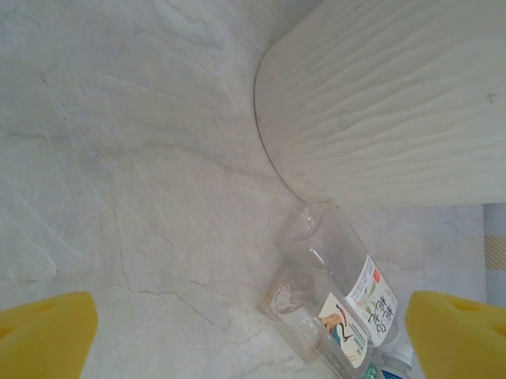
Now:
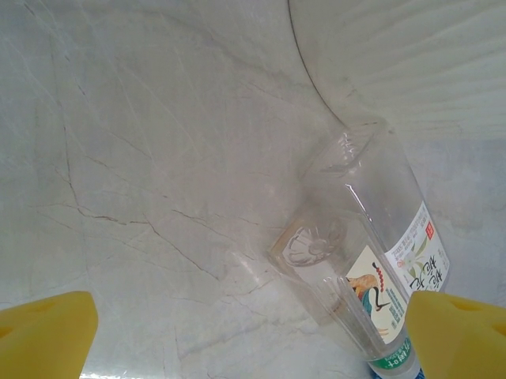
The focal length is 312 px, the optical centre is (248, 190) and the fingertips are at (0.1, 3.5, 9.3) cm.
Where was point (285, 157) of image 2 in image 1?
[265, 232]
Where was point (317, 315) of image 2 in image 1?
[302, 354]
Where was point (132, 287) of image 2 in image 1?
[165, 343]
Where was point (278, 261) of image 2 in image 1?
[267, 312]
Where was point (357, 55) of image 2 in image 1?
[307, 161]
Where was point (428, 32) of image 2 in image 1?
[349, 151]
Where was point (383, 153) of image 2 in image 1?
[335, 222]
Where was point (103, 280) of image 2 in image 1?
[145, 339]
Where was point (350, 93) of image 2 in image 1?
[306, 183]
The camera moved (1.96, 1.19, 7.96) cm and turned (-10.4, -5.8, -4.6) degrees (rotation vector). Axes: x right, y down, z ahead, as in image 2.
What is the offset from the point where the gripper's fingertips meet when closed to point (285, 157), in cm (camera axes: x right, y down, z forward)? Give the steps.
In image 1: (265, 232)
Lens distortion: small
Without the rotation = (265, 232) rotated by (10.4, 5.8, 4.6) degrees = (296, 178)
Disparity in y = 178 - 157 = 21 px
Pixels from centre = 178 - 190 = -12 px
Depth = (focal length · move down - pixels from centre · move ahead) / disparity = (312 · 1.19 - (-12) · 7.96) / 21 = (371.28 - (-95.52)) / 21 = 466.8 / 21 = 22.2 cm
Right of the camera = (x - centre x) · depth / focal length = (285 - 248) · 22.2 / 312 = 2.6 cm
Down from the camera = (y - centre y) · depth / focal length = (157 - 190) · 22.2 / 312 = -2.3 cm
From the fingertips = (right, down, depth) - fingertips = (2.6, -2.3, 22.2) - (0.1, 3.5, 9.3) = (2.5, -5.8, 12.9) cm
Between the fingers? no
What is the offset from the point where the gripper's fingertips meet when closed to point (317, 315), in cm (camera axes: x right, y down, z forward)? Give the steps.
In image 1: (302, 354)
Lens distortion: small
Without the rotation = (302, 354) rotated by (10.4, 5.8, 4.6) degrees = (319, 294)
Disparity in y = 294 - 315 = -21 px
Pixels from centre = 294 - 190 = 104 px
Depth = (focal length · move down - pixels from centre · move ahead) / disparity = (312 · 1.19 - 104 · 7.96) / (-21) = (371.28 - 827.84) / (-21) = -456.56 / (-21) = 21.7 cm
Right of the camera = (x - centre x) · depth / focal length = (317 - 248) · 21.7 / 312 = 4.8 cm
Down from the camera = (y - centre y) · depth / focal length = (315 - 190) · 21.7 / 312 = 8.7 cm
From the fingertips = (right, down, depth) - fingertips = (4.8, 8.7, 21.7) - (0.1, 3.5, 9.3) = (4.7, 5.2, 12.4) cm
Between the fingers? no
